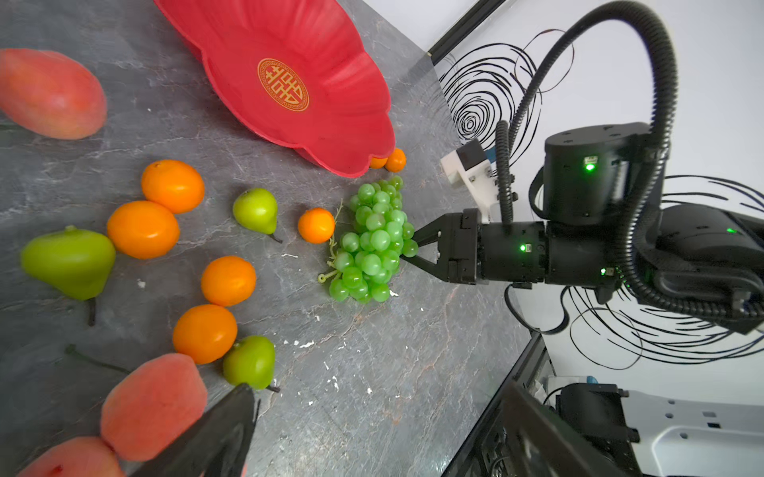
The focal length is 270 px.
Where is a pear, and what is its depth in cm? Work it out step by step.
Position in the image: (256, 206)
Opposite edges: (254, 231), (270, 193)
Apparent size = sqrt((270 - 254)^2 + (231 - 193)^2) = 41 px
Physical size: about 3.1 cm
Depth = focal length * physical size / apparent size = 270 * 3.1 / 41 = 20.4 cm
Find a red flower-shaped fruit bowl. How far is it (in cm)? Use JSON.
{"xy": [295, 76], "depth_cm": 31.5}
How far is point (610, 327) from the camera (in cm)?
55.9
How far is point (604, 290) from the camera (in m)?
0.229
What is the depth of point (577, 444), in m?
0.064
